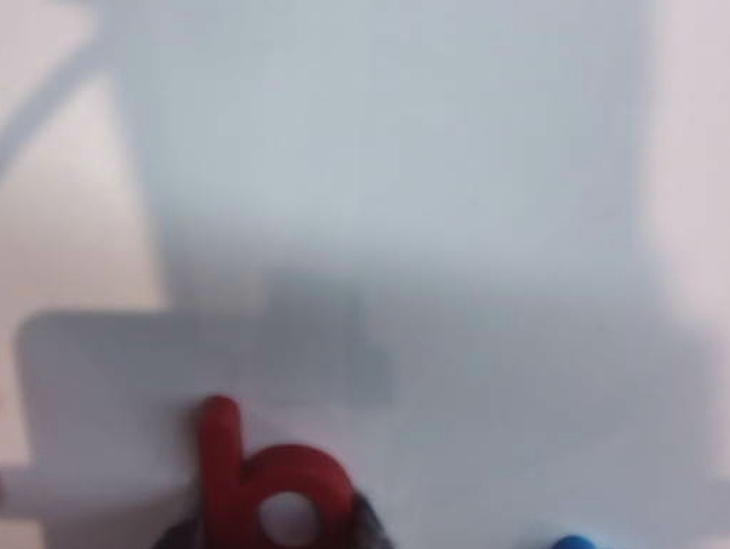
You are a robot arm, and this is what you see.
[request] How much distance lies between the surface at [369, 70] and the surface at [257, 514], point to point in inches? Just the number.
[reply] 2.6
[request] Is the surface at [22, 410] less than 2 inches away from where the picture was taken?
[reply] nope
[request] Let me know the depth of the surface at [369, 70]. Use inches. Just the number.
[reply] 3.2
